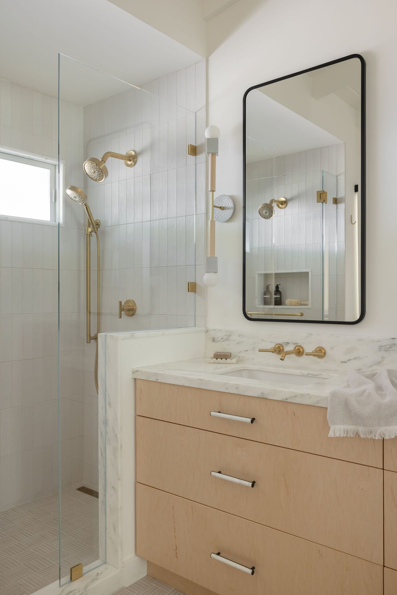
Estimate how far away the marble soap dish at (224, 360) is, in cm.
215.0
